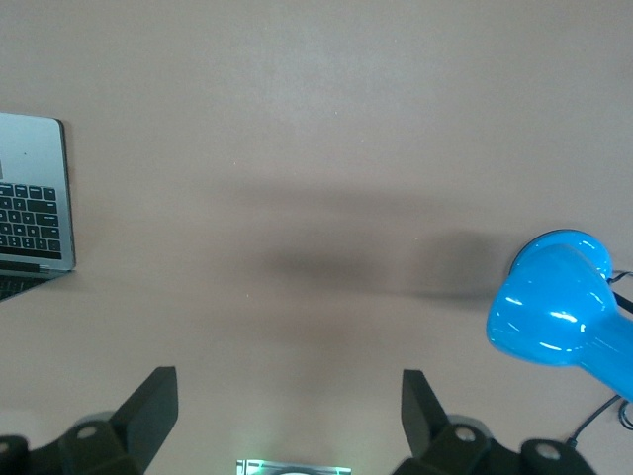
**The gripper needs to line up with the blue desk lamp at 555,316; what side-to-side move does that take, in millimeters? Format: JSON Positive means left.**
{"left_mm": -203}

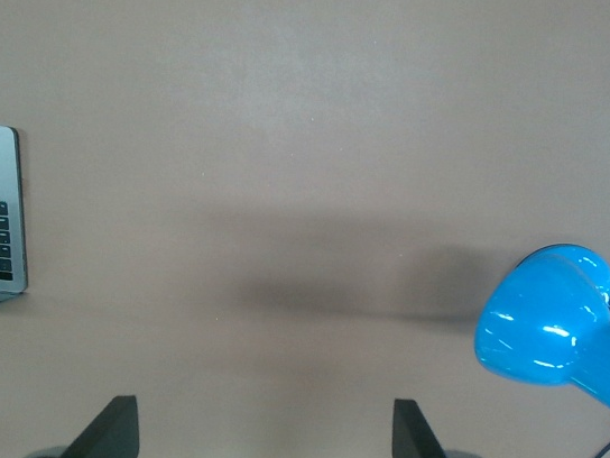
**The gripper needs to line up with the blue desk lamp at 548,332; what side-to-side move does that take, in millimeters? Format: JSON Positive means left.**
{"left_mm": -200}

